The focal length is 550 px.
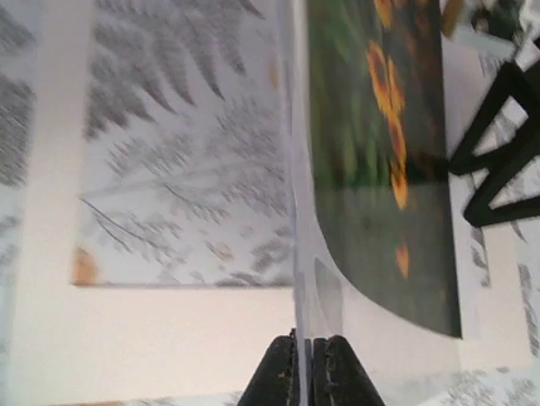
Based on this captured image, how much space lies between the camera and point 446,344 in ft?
1.07

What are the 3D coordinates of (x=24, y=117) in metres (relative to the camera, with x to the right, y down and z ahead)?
(-0.119, -0.042, 0.268)

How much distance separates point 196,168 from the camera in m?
0.30

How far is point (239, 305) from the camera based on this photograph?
28.5cm

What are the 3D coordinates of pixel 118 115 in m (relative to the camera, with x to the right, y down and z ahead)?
(-0.078, -0.046, 0.286)

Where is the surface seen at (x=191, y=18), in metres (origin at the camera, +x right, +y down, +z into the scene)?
(-0.046, -0.109, 0.319)

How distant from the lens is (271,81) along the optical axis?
32.9 cm

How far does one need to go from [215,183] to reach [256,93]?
0.06 m

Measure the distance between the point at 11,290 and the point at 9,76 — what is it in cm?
10.4

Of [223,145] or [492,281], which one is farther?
[492,281]

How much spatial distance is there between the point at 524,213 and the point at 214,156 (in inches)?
6.95

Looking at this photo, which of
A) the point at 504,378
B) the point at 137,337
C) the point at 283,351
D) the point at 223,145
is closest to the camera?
the point at 283,351

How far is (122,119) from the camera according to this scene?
0.29 m

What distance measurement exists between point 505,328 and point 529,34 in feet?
0.61

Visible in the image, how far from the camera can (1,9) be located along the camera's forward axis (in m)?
0.28

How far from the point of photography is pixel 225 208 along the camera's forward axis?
296 millimetres

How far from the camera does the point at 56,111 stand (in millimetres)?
275

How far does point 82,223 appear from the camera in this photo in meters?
0.27

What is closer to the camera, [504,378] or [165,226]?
[165,226]

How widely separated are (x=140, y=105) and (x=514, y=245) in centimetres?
26.3

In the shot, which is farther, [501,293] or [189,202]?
[501,293]

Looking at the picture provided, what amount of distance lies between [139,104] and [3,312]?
119 mm

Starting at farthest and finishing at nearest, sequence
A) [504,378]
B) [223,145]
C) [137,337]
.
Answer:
[504,378]
[223,145]
[137,337]
